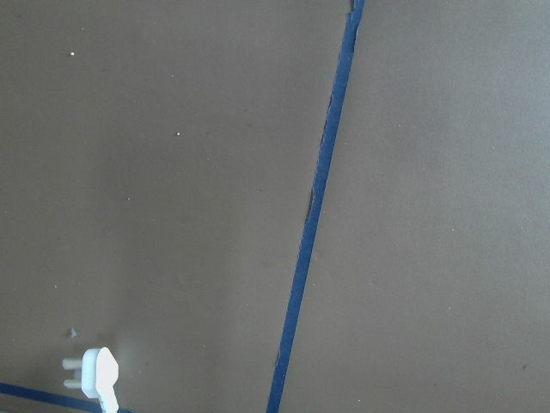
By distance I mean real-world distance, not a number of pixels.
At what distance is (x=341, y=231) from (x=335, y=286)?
0.148 ft

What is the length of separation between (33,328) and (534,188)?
420 millimetres

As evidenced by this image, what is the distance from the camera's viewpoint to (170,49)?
0.984ft

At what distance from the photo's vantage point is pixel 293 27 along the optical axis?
295 millimetres

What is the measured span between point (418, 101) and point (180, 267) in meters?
0.23

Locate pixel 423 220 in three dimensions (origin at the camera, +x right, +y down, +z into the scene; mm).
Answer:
(115, 12, 309)

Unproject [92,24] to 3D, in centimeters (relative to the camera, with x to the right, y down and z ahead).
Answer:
(-13.9, -13.6, 30.0)

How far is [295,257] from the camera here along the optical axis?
0.32 m

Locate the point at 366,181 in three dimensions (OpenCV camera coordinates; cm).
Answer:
(7.0, -1.8, 30.7)

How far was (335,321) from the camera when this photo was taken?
0.32 m

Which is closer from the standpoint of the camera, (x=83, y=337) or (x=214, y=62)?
(x=214, y=62)

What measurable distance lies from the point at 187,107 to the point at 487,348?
30.6 centimetres

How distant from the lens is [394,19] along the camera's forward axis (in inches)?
11.47

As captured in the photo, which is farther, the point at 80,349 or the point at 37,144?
the point at 80,349

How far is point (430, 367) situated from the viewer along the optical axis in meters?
0.33

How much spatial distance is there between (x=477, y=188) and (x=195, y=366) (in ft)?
0.88

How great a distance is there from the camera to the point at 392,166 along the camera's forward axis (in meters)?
0.30

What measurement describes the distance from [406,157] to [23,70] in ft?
0.99

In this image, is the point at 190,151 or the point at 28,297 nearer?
the point at 190,151

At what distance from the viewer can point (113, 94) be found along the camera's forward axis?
0.31 m

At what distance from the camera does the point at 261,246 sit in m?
0.32
